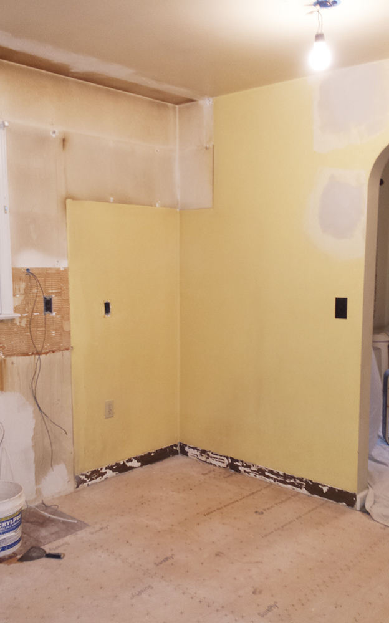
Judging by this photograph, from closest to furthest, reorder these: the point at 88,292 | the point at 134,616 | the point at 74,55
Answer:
the point at 134,616
the point at 74,55
the point at 88,292

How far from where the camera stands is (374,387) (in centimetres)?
410

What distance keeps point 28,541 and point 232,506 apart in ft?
3.84

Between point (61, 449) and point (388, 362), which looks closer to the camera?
point (61, 449)

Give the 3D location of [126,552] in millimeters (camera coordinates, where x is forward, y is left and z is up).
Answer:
(2732, 338, -1207)

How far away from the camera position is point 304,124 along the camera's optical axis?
3.27 meters

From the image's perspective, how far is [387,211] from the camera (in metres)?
4.80

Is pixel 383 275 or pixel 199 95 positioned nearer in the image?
pixel 199 95

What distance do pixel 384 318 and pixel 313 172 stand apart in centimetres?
207

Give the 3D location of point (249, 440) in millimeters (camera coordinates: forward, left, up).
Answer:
(3689, -368, -873)

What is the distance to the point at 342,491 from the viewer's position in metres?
3.24

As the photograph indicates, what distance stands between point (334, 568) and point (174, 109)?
312 cm

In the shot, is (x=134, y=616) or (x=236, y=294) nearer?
(x=134, y=616)

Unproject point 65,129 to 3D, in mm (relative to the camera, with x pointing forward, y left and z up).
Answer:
(3309, 779, 1104)

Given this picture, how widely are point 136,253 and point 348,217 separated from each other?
143 cm

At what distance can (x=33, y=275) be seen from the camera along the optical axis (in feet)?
10.4

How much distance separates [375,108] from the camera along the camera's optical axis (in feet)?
9.74

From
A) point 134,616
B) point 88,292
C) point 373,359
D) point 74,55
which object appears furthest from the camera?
point 373,359

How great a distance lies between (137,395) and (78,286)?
909 millimetres

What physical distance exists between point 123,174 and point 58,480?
201 centimetres

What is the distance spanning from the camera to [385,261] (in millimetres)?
4820

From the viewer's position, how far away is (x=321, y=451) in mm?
3322

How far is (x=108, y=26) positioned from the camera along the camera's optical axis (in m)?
2.49
